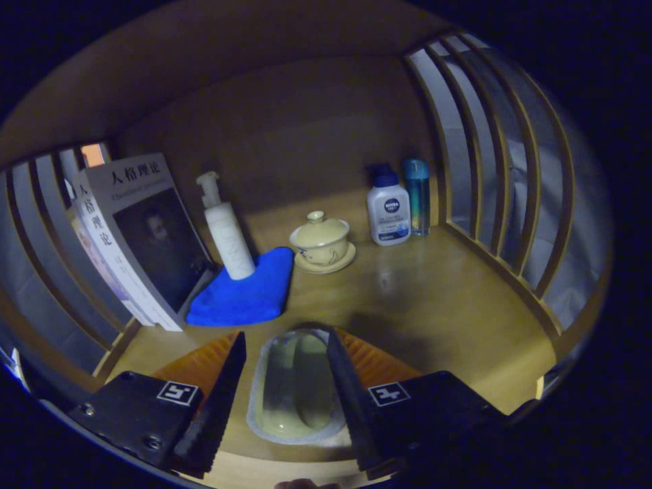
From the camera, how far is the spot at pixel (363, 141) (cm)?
28.8 centimetres.

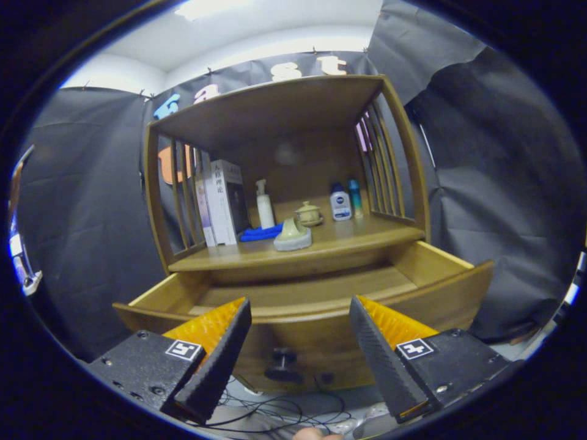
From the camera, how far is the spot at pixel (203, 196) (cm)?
53.2 centimetres.

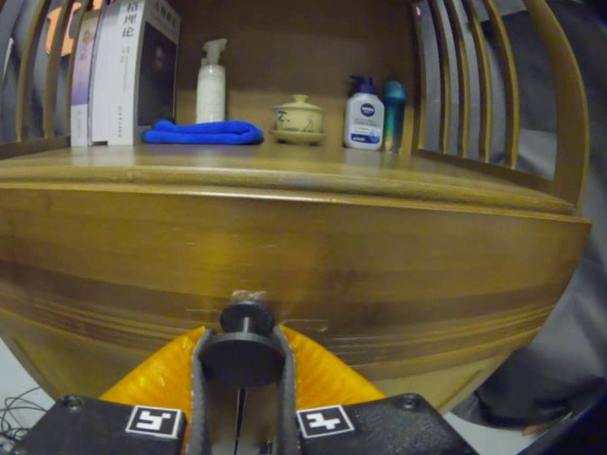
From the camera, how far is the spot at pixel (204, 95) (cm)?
37.8 centimetres.

